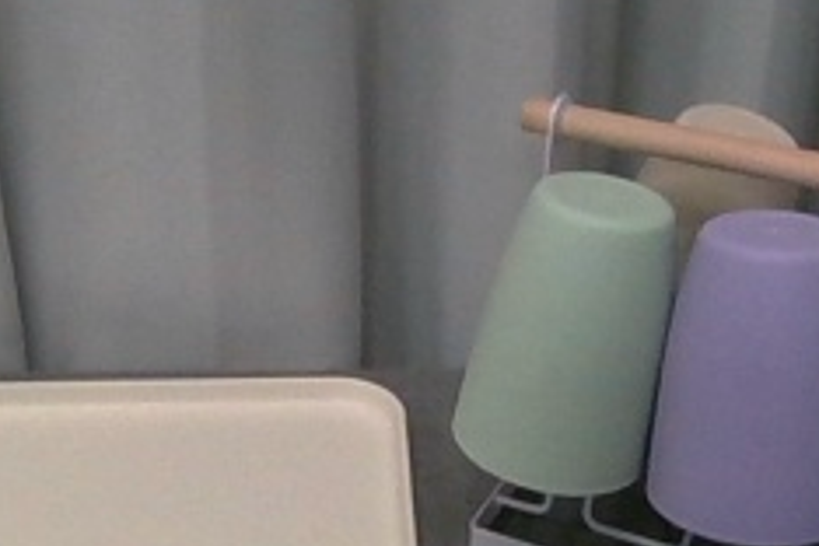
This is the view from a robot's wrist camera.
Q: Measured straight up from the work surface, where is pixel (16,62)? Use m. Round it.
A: It's 0.16 m up.
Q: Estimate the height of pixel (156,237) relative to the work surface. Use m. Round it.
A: It's 0.08 m up.
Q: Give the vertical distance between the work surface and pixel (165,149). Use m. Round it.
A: It's 0.12 m up.
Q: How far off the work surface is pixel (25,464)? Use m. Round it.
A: It's 0.00 m up.
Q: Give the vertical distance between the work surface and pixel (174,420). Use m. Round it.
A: Its height is 0.00 m.
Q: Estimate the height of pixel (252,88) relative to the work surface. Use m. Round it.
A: It's 0.15 m up.
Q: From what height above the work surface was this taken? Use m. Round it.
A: The camera is at 0.36 m.
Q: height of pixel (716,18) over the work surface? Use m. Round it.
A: It's 0.18 m up.
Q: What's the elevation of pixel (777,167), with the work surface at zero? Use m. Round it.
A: It's 0.17 m up.
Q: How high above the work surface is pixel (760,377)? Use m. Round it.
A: It's 0.12 m up.
